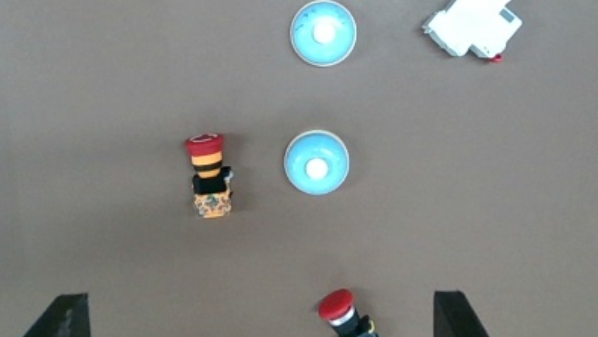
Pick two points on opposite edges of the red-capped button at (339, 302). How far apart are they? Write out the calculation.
Actual span ~ 3.8 cm
Opposite edges: (320, 317), (351, 294)
Apparent span = sqrt((351 - 320)**2 + (317 - 294)**2) = 39 px
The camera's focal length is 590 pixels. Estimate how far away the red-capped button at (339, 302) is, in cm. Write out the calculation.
Distance = focal length * actual span / apparent span = 590 * 3.8 / 39 = 57.5 cm
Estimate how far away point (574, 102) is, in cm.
57.3
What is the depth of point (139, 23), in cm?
58.1
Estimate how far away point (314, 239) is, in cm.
59.2
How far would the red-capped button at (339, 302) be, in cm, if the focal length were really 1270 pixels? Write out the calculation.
Distance = focal length * actual span / apparent span = 1270 * 3.8 / 39 = 123.7 cm
